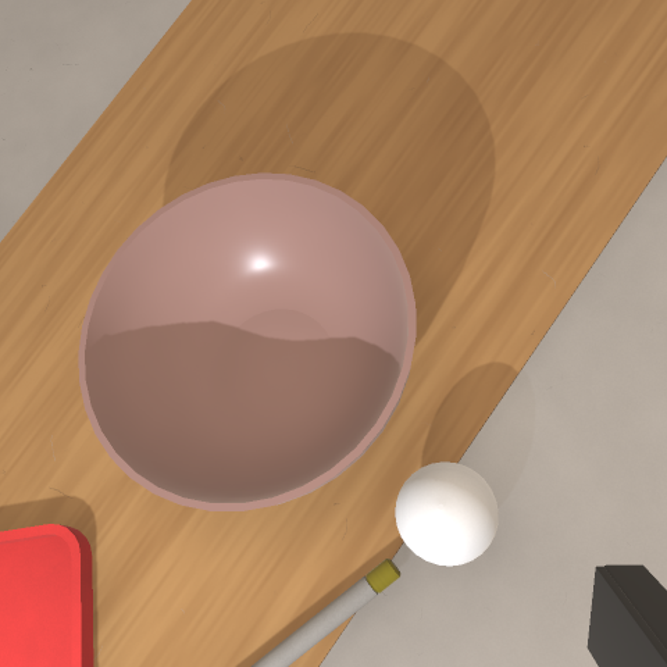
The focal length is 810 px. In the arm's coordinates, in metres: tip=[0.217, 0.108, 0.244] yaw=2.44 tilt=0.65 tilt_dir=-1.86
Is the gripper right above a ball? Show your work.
Ball: at (446, 513)
Spot straight below the gripper: (459, 616)
Error right in the picture ≈ 0.002 m
Error up in the picture ≈ 0.035 m
Picture right, in the arm's axes = (cos(yaw), sin(yaw)) = (cos(2.44), sin(2.44)) = (-0.764, 0.645)
Picture up, in the arm's axes = (-sin(yaw), cos(yaw)) = (-0.645, -0.764)
Move = error right * picture right + error up * picture up = 0.002 * (-0.764, 0.645) + 0.035 * (-0.645, -0.764) = (-0.024, -0.025) m
Goal = tip + move = (0.217, 0.108) + (-0.024, -0.025) = (0.193, 0.083) m
Distance to move = sqrt((-0.024)^2 + (-0.025)^2) = 0.035 m
Lined up (within 0.02 m)? 0.035 >= 0.02, so no
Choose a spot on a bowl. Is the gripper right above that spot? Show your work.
Bowl: at (248, 342)
Spot straight below the gripper: (459, 616)
Error right in the picture ≈ -0.090 m
Error up in the picture ≈ 0.123 m
Picture right, in the arm's axes = (cos(yaw), sin(yaw)) = (cos(2.44), sin(2.44)) = (-0.764, 0.645)
Picture up, in the arm's axes = (-sin(yaw), cos(yaw)) = (-0.645, -0.764)
Move = error right * picture right + error up * picture up = -0.090 * (-0.764, 0.645) + 0.123 * (-0.645, -0.764) = (-0.011, -0.152) m
Goal = tip + move = (0.217, 0.108) + (-0.011, -0.152) = (0.206, -0.044) m
Distance to move = sqrt((-0.011)^2 + (-0.152)^2) = 0.152 m
Lined up (within 0.02 m)? 0.152 >= 0.02, so no
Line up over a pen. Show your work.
Pen: at (331, 616)
Spot straight below the gripper: (459, 616)
Error right in the picture ≈ -0.050 m
Error up in the picture ≈ 0.001 m
Picture right, in the arm's axes = (cos(yaw), sin(yaw)) = (cos(2.44), sin(2.44)) = (-0.764, 0.645)
Picture up, in the arm's axes = (-sin(yaw), cos(yaw)) = (-0.645, -0.764)
Move = error right * picture right + error up * picture up = -0.050 * (-0.764, 0.645) + 0.001 * (-0.645, -0.764) = (0.038, -0.033) m
Goal = tip + move = (0.217, 0.108) + (0.038, -0.033) = (0.255, 0.075) m
Distance to move = sqrt(0.038^2 + (-0.033)^2) = 0.050 m
Lined up before the move (within 0.02 m)? 0.050 >= 0.02, so no
